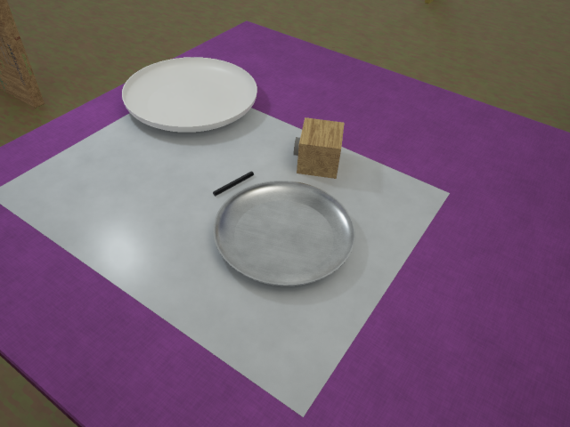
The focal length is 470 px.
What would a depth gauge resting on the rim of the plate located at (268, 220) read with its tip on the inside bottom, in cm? 1.5 cm
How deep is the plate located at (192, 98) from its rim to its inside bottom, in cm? 2.9 cm
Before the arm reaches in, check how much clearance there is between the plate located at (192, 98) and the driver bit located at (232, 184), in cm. 11.4 cm
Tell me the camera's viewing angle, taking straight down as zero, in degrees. 45 degrees
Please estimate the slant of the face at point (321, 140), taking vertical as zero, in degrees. 90 degrees
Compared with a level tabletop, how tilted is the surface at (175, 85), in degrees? 2 degrees
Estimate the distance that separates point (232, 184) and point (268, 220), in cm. 9.1 cm
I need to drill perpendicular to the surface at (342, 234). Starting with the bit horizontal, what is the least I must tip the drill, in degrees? 69 degrees
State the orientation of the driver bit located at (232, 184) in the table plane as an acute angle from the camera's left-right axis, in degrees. 43 degrees
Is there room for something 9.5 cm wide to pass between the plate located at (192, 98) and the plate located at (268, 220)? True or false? True
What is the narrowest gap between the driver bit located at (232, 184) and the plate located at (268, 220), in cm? 3.0 cm
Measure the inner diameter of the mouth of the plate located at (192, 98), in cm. 24.3 cm
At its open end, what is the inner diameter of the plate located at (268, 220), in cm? 19.2 cm
